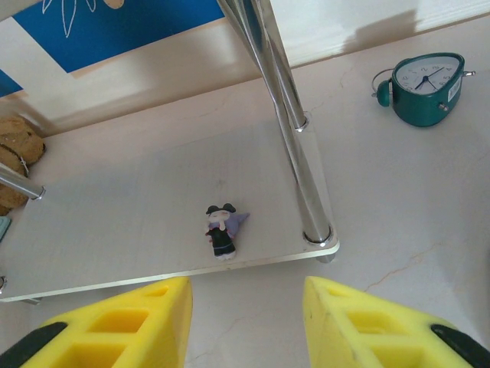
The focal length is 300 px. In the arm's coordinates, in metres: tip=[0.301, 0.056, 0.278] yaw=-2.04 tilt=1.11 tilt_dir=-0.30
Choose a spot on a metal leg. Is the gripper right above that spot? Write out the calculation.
Metal leg: at (250, 17)
Spot straight below the gripper: (335, 362)
Gap right in the image ~ 0.012 m (measured parallel to the ground, though from here the point appears left of the landing spot)
Gap up in the image ~ 0.106 m
Image right, in the arm's axes = (cos(yaw), sin(yaw)) = (cos(-2.04), sin(-2.04)) = (-0.452, -0.892)
Image up, in the arm's axes = (-sin(yaw), cos(yaw)) = (0.892, -0.452)
Move = gap right * image right + gap up * image up = 0.012 * (-0.452, -0.892) + 0.106 * (0.892, -0.452) = (0.089, -0.059) m
Target = tip + move = (0.301, 0.056) + (0.089, -0.059) = (0.390, -0.003) m
Length of the move = sqrt(0.089**2 + (-0.059)**2) = 0.107 m
Lined up (within 0.02 m)? 0.107 >= 0.02, so no
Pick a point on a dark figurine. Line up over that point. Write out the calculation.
Dark figurine: at (223, 220)
Spot straight below the gripper: (335, 362)
Gap right in the image ~ -0.084 m
Gap up in the image ~ 0.127 m
Image right, in the arm's axes = (cos(yaw), sin(yaw)) = (cos(-2.04), sin(-2.04)) = (-0.452, -0.892)
Image up, in the arm's axes = (-sin(yaw), cos(yaw)) = (0.892, -0.452)
Move = gap right * image right + gap up * image up = -0.084 * (-0.452, -0.892) + 0.127 * (0.892, -0.452) = (0.151, 0.018) m
Target = tip + move = (0.301, 0.056) + (0.151, 0.018) = (0.452, 0.074) m
Length of the move = sqrt(0.151**2 + 0.018**2) = 0.152 m
Lined up already (within 0.02 m)? 0.152 >= 0.02, so no
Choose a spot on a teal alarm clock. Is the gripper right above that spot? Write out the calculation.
Teal alarm clock: at (426, 82)
Spot straight below the gripper: (335, 362)
Gap right in the image ~ 0.168 m
Gap up in the image ~ 0.298 m
Image right, in the arm's axes = (cos(yaw), sin(yaw)) = (cos(-2.04), sin(-2.04)) = (-0.452, -0.892)
Image up, in the arm's axes = (-sin(yaw), cos(yaw)) = (0.892, -0.452)
Move = gap right * image right + gap up * image up = 0.168 * (-0.452, -0.892) + 0.298 * (0.892, -0.452) = (0.190, -0.285) m
Target = tip + move = (0.301, 0.056) + (0.190, -0.285) = (0.491, -0.229) m
Length of the move = sqrt(0.190**2 + (-0.285)**2) = 0.343 m
Lined up (within 0.02 m)? 0.343 >= 0.02, so no
